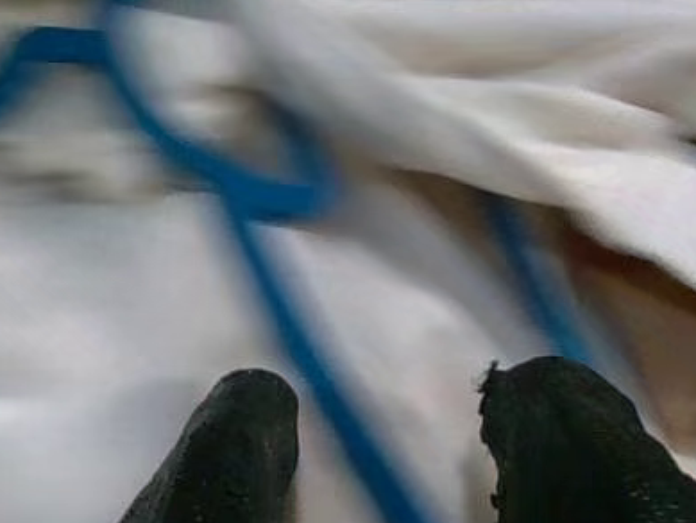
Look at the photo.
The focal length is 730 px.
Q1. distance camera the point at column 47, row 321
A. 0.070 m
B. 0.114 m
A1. B. 0.114 m

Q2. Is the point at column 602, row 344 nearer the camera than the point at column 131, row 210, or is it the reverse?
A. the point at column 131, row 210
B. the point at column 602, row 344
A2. A. the point at column 131, row 210

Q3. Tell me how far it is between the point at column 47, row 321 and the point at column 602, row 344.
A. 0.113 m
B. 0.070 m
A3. A. 0.113 m

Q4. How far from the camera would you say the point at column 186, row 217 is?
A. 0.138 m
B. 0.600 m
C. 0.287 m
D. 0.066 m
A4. A. 0.138 m

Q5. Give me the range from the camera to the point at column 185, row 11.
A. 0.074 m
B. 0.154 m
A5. B. 0.154 m

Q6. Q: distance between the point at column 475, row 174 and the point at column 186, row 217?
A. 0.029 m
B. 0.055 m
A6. B. 0.055 m

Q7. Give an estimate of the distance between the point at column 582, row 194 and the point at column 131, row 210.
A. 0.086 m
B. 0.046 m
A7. A. 0.086 m

